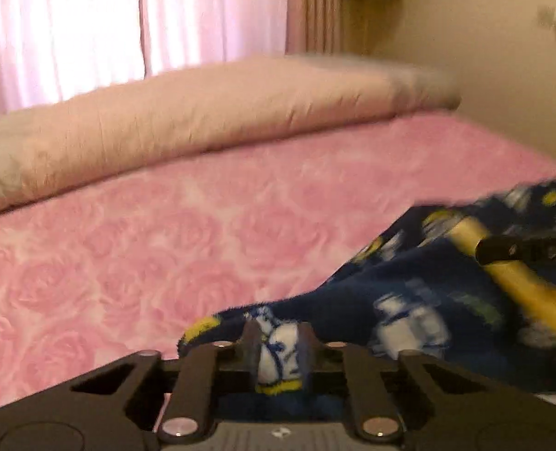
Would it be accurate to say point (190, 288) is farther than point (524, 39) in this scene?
No

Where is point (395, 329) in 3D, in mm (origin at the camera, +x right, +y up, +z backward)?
(72, -63, -191)

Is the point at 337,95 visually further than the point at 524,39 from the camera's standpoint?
No

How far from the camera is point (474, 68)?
4.936 ft

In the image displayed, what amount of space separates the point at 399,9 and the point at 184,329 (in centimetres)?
223.6

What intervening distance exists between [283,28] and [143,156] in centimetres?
162.2

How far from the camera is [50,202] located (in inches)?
20.47

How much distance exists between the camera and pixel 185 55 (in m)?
1.649

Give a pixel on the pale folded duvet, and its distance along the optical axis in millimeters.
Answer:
(177, 114), 637 millimeters

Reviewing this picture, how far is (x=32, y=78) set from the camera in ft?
4.183

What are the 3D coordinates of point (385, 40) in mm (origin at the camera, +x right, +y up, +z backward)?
(704, 1241, -1934)

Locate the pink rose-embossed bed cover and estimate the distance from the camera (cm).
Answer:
(113,247), 40.7 cm

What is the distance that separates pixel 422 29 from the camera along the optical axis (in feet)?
5.504

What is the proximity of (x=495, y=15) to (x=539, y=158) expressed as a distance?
1196 mm

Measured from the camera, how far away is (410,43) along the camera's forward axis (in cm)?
179.4

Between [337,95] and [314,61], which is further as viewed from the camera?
[314,61]

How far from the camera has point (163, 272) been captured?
36.2 cm

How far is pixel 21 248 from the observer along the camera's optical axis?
40.6 cm

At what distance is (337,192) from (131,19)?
5.233ft

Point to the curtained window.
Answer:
[58,22]
